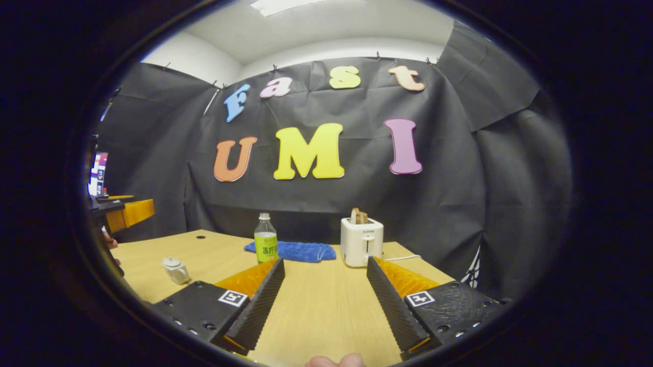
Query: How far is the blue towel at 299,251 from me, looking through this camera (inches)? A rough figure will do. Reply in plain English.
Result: From the viewpoint of this photo, the blue towel at 299,251 is 23 inches away.
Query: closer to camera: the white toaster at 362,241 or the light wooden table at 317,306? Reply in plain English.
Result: Out of the white toaster at 362,241 and the light wooden table at 317,306, closest to the camera is the light wooden table.
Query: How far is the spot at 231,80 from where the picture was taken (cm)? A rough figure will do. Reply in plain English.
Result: The distance from the camera to the spot at 231,80 is 117 centimetres.
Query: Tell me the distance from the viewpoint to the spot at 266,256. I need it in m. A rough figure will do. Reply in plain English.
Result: The distance from the camera to the spot at 266,256 is 0.37 metres.
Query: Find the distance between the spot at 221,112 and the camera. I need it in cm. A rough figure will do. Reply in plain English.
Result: In this image, the depth of the spot at 221,112 is roughly 101 centimetres.
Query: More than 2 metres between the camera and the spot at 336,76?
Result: Nope
